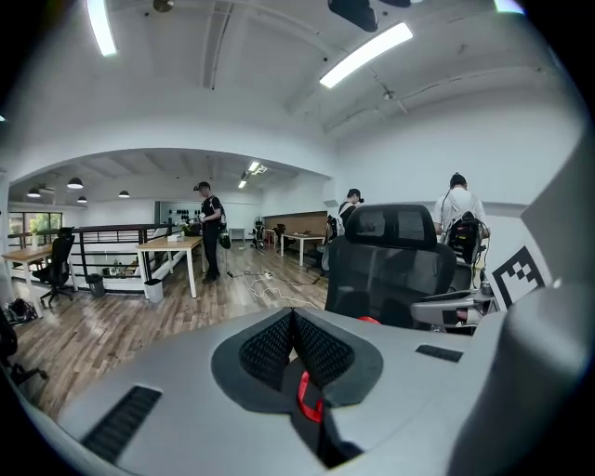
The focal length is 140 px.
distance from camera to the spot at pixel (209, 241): 87.9 in
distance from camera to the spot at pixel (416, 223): 16.2 in
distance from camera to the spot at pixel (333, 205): 126.2 in
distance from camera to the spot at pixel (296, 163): 97.4 in
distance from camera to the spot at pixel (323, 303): 70.7 in
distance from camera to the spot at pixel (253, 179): 213.5 in
